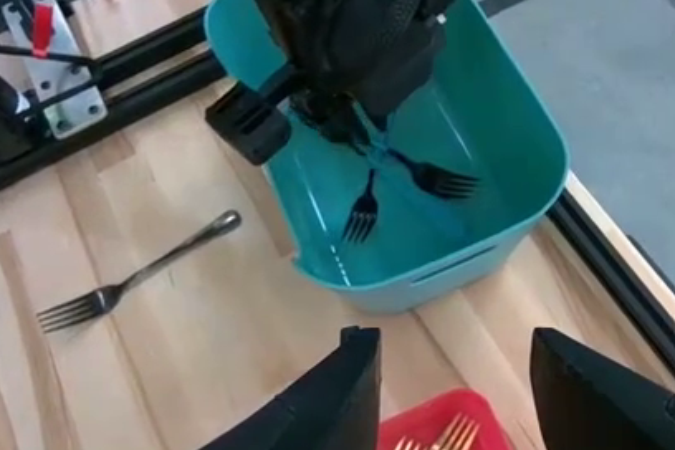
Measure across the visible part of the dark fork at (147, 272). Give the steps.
Actual span ≈ 18.0 cm
Edges: (44, 328), (240, 222)
Span in the image = sqrt((240 - 44)^2 + (328 - 222)^2) = 223 px
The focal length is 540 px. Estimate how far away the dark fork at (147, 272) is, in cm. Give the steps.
Distance = focal length * actual span / span in the image = 540 * 18.0 / 223 = 43.6 cm
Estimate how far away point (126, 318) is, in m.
0.437
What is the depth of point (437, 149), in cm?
47.1
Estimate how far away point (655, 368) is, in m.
0.398
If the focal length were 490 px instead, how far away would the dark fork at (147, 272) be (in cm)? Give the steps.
Distance = focal length * actual span / span in the image = 490 * 18.0 / 223 = 39.6 cm
